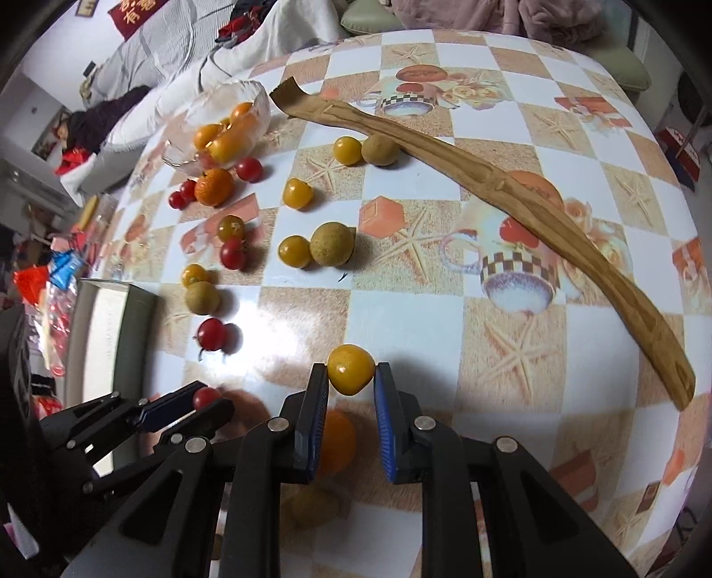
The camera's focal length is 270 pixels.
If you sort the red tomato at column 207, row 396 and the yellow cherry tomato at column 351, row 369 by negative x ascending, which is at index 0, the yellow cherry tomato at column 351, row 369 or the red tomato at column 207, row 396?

the yellow cherry tomato

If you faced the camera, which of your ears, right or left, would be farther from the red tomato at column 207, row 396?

left

